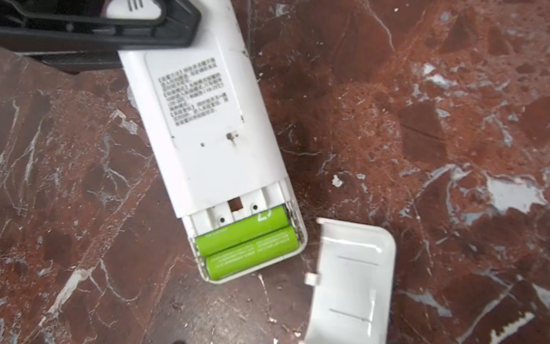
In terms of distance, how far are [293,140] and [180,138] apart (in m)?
0.072

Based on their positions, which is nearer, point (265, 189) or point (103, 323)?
point (265, 189)

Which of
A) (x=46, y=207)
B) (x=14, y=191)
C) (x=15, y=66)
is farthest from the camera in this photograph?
(x=15, y=66)

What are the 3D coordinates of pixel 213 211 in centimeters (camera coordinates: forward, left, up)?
(15.3, 2.7, -1.6)

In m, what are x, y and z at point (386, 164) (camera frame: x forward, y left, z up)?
(0.172, -0.057, 0.003)

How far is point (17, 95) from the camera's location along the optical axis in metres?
0.344

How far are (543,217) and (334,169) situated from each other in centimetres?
9.3

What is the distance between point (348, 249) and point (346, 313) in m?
0.027

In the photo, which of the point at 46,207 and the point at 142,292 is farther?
the point at 46,207

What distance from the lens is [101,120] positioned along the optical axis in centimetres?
27.8

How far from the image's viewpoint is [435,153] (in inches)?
6.45

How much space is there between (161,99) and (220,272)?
0.075m

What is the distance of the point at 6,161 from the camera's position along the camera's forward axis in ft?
1.044

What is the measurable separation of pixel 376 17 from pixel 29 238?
0.966 feet

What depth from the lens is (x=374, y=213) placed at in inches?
6.61

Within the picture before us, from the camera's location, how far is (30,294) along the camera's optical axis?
25.4 cm

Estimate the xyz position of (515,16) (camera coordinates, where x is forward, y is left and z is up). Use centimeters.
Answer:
(16.5, -12.0, 7.2)

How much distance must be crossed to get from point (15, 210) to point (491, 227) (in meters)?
0.343

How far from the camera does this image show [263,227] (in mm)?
151

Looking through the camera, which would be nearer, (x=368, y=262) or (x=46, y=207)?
(x=368, y=262)

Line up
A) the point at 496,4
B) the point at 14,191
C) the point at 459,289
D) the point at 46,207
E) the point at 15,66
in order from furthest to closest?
the point at 15,66 > the point at 14,191 > the point at 46,207 > the point at 496,4 > the point at 459,289

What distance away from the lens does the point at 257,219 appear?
0.151 metres

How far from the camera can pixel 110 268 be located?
229mm
